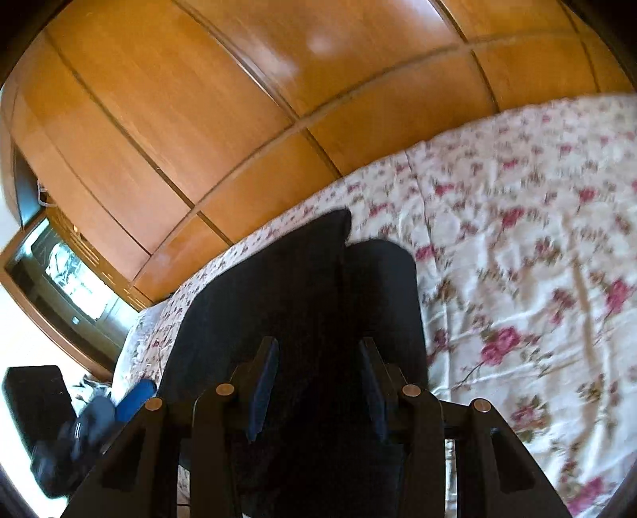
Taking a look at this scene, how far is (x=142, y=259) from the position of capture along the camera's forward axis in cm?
82.3

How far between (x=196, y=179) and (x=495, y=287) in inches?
25.64

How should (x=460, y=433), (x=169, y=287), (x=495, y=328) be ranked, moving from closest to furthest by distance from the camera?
(x=460, y=433), (x=495, y=328), (x=169, y=287)

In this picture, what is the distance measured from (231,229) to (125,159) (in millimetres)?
425

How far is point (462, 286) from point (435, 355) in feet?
0.187

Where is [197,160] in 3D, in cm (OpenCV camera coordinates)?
(-29.4, -28.6, 50.4)

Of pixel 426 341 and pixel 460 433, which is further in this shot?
pixel 426 341

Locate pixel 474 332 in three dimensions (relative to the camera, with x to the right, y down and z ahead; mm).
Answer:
(101, 36, 129)

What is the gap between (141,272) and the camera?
89.0 cm

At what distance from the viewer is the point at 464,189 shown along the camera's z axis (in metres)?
0.223

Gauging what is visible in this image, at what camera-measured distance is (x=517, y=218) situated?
15.4 centimetres

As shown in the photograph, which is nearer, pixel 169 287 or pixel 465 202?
pixel 465 202

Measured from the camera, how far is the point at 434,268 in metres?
0.188

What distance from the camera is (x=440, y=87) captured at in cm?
30.8

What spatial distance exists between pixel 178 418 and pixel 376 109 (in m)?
0.502

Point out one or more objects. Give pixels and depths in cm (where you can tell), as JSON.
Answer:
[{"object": "pants", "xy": [302, 287]}, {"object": "wooden wardrobe wall", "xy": [239, 100], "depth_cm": 39.1}, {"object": "dark screen", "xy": [59, 271]}, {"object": "bedspread", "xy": [537, 278]}]

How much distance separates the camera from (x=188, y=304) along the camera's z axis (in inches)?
22.74

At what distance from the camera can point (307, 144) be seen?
1.480ft
